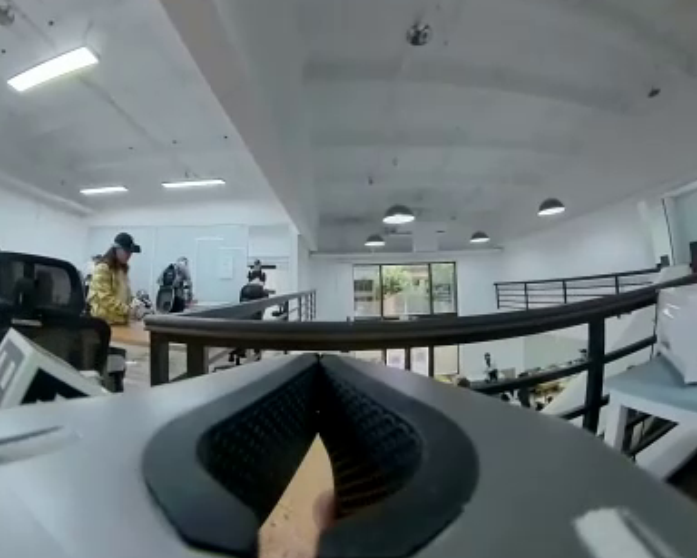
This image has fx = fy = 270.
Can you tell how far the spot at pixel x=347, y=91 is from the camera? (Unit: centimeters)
309.6

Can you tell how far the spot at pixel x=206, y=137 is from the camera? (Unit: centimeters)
399.6

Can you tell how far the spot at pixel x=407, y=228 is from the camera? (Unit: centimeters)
697.5

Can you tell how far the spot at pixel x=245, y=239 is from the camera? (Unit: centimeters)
530.1

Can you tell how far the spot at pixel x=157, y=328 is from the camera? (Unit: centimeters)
74.4

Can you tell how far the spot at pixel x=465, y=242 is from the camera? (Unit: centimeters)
667.6

